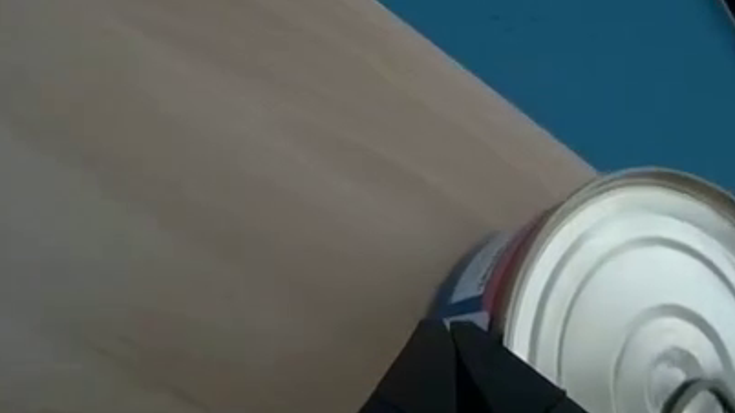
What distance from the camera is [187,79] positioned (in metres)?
0.136

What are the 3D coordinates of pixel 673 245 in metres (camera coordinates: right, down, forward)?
(0.067, 0.009, 0.127)

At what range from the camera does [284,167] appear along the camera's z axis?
139mm

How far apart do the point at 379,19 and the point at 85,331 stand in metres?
0.102

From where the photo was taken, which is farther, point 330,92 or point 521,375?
point 330,92

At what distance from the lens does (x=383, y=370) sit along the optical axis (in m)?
0.136

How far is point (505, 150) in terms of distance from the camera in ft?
0.533

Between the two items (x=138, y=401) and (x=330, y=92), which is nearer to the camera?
(x=138, y=401)

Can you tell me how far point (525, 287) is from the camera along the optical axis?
11.3 cm

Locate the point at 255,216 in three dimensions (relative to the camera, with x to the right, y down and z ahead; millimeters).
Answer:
(-25, 2, 134)

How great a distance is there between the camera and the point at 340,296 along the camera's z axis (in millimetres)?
136

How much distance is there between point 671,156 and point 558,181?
0.112 meters

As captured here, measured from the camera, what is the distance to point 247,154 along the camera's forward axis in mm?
137

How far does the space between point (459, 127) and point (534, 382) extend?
0.095 meters

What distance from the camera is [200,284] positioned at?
0.126 metres

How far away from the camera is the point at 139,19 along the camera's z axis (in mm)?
136

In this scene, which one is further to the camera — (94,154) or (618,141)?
(618,141)

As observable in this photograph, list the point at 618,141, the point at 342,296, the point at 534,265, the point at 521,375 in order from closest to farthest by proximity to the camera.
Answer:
the point at 521,375, the point at 534,265, the point at 342,296, the point at 618,141

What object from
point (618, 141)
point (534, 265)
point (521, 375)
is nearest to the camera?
point (521, 375)

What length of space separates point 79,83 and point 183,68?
0.021 m

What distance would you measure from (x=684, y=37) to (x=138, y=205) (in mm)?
250

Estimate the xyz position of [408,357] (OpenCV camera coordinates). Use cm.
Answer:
(0.6, 2.2, 8.5)
